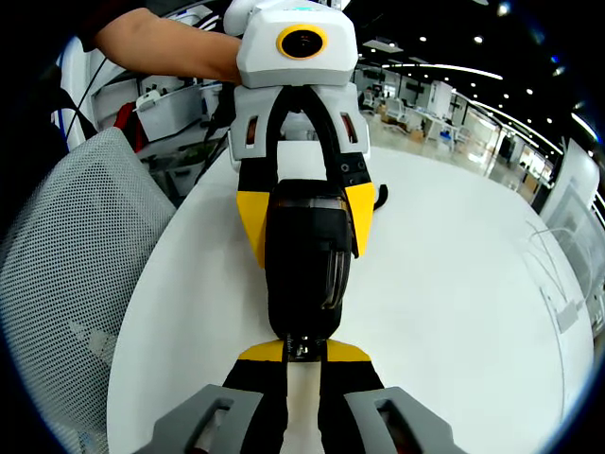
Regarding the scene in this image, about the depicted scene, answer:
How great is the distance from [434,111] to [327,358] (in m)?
5.508

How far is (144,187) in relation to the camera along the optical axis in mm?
188

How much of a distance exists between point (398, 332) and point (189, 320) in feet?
0.535

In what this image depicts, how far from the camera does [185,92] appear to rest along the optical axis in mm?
745

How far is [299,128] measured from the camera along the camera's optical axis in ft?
2.861

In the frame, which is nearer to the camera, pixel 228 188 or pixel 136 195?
pixel 136 195

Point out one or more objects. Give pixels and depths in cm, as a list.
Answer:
- case [306, 255]: 9.5 cm

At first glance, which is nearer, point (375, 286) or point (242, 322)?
point (242, 322)

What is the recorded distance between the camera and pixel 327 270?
0.310ft

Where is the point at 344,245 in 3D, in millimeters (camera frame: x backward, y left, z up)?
(-96, -20, -2)

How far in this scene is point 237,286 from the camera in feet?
0.516

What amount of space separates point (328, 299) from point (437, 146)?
179.88 inches

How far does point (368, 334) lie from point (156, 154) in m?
1.264

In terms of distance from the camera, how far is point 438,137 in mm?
3166

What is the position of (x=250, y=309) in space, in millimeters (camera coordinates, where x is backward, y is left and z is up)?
(-143, 41, -52)

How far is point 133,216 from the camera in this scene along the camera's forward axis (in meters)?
0.173

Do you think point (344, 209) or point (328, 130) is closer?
point (344, 209)

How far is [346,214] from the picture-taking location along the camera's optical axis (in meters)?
0.100
